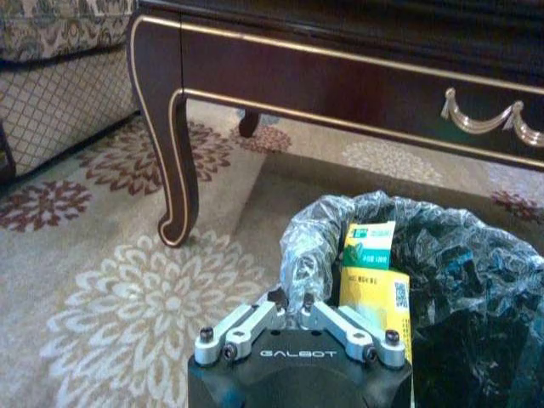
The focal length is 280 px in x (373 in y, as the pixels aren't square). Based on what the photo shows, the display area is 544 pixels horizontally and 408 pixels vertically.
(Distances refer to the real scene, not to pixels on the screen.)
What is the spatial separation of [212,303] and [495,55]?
2.117 ft

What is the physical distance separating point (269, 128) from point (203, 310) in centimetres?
97.9

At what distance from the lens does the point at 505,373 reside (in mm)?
223

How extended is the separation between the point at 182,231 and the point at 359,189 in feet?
2.298

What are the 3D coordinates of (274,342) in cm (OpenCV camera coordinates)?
(0.1, 5.6, 14.9)

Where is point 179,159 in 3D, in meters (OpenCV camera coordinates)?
(-0.229, -0.085, 0.679)

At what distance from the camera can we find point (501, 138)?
20.50 inches

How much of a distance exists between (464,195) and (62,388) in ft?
4.596

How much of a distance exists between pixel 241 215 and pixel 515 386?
0.735 meters

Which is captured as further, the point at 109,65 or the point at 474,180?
the point at 474,180

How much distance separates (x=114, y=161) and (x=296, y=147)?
0.772 m

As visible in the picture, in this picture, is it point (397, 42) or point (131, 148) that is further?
point (131, 148)

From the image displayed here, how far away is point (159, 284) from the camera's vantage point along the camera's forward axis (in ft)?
2.087

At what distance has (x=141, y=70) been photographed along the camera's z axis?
0.614 m

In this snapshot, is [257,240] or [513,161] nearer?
[513,161]

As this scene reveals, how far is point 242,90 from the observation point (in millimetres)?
585

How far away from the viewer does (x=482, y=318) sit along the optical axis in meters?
0.236

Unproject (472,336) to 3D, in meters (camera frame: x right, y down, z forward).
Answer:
(0.177, 0.087, 0.243)

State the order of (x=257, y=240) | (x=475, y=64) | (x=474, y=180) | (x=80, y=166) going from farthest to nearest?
1. (x=474, y=180)
2. (x=80, y=166)
3. (x=257, y=240)
4. (x=475, y=64)

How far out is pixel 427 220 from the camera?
26.5 centimetres

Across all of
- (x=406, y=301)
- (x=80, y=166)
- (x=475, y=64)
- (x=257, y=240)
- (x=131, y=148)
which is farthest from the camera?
(x=131, y=148)

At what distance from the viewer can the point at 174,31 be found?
56.8 centimetres

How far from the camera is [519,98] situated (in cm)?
49.0
